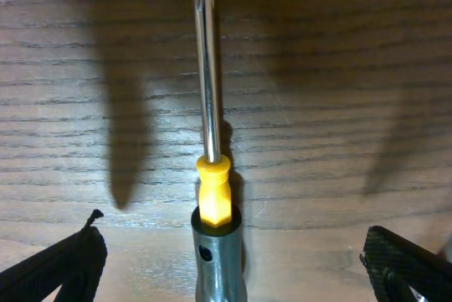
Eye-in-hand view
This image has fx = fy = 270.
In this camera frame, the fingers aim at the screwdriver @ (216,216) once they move up.
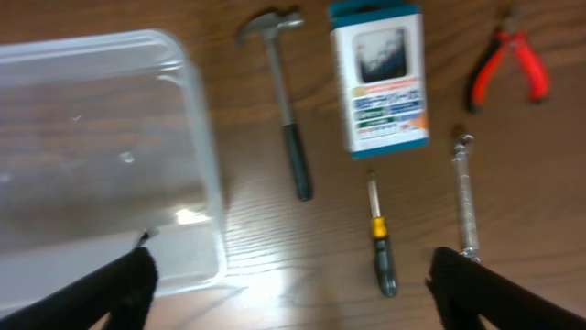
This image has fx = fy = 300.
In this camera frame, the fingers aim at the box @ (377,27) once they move up.
